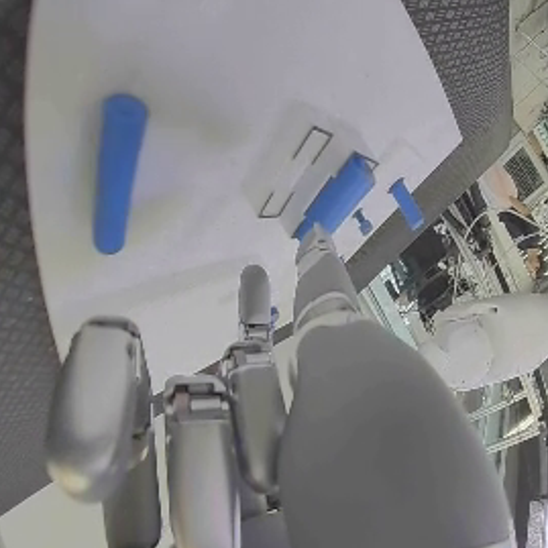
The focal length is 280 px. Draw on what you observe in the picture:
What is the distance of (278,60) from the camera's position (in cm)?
10.5

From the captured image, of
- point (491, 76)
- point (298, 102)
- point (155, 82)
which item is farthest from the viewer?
point (491, 76)

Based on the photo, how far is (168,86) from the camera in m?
0.089

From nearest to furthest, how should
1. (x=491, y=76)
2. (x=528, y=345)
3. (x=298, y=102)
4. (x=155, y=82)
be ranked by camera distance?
(x=155, y=82)
(x=298, y=102)
(x=491, y=76)
(x=528, y=345)

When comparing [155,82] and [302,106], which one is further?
[302,106]

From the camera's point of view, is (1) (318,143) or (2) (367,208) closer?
(1) (318,143)

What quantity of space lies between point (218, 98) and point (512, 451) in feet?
9.071

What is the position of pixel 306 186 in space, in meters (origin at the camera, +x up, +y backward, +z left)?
(0.043, -0.164, -0.019)

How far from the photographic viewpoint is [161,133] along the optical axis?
101 millimetres

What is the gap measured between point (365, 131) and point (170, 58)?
13.5 centimetres

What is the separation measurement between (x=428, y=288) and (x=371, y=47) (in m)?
1.870

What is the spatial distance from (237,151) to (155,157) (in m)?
0.040

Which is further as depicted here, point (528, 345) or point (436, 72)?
point (528, 345)

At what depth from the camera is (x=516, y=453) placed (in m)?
1.508

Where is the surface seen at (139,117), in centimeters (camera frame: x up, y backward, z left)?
(4.0, -7.8, 4.2)

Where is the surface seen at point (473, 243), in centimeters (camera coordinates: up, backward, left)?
(9.8, -67.6, -57.7)

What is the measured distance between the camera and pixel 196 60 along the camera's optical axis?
3.46 inches

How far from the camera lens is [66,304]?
12.7 centimetres

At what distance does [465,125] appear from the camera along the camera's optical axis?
26.2 cm

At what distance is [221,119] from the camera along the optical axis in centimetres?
11.3

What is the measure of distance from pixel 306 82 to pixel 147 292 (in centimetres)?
13.3

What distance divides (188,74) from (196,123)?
0.019 meters

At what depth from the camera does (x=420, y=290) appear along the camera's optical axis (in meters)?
1.728
